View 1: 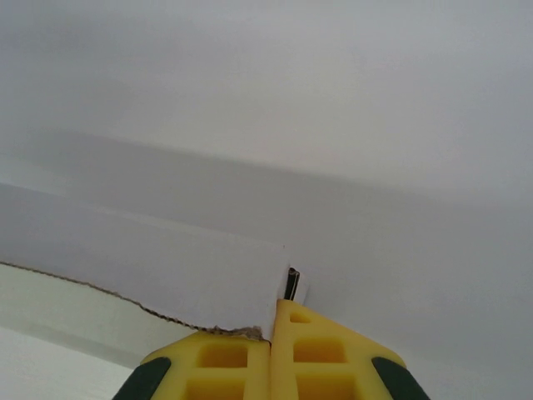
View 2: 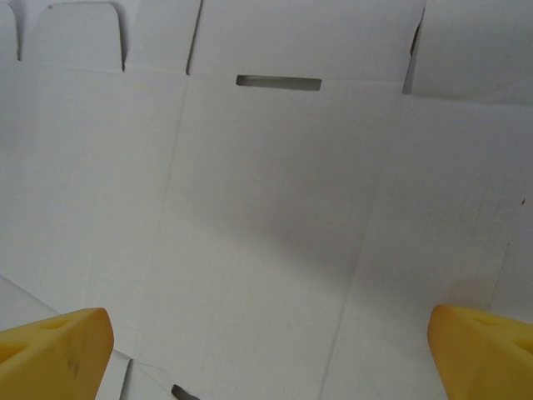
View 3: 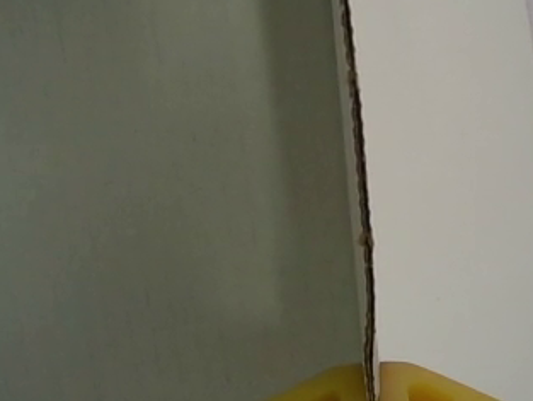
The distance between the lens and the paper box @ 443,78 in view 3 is 346 millimetres.
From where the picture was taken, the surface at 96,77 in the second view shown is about 181 millimetres away.
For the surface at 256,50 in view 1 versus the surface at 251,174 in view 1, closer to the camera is the surface at 251,174 in view 1.
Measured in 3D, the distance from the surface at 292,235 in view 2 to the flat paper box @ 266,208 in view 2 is 16 millimetres.
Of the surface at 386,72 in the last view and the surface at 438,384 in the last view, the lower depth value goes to the surface at 438,384 in the last view.
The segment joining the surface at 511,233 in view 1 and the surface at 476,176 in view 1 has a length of 38 millimetres.
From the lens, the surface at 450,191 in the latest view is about 345 millimetres away.
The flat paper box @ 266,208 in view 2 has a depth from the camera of 137 millimetres.
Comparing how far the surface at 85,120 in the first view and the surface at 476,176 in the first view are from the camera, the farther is the surface at 85,120 in the first view.
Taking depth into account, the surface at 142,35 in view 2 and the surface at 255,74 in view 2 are 72 millimetres apart.
